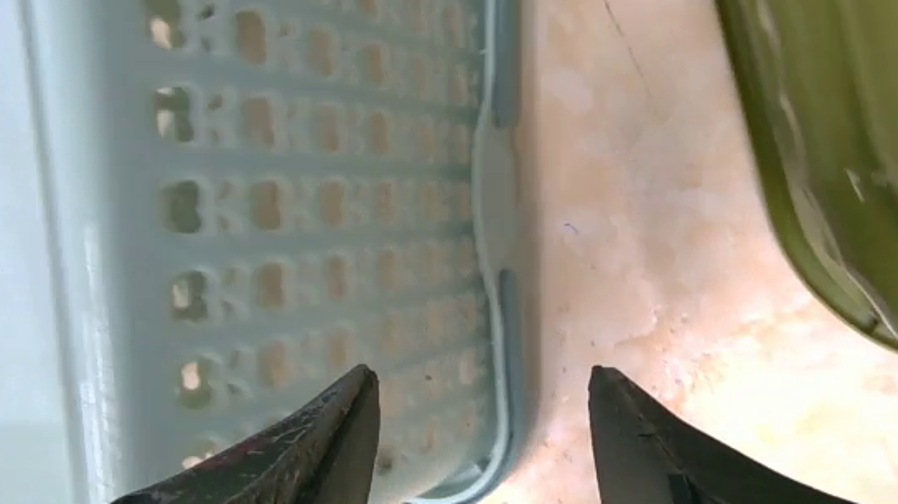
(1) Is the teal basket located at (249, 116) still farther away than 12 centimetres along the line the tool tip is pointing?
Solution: no
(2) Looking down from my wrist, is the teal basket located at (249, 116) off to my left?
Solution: yes
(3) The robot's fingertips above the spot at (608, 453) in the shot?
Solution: yes
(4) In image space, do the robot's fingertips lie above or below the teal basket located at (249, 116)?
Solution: below
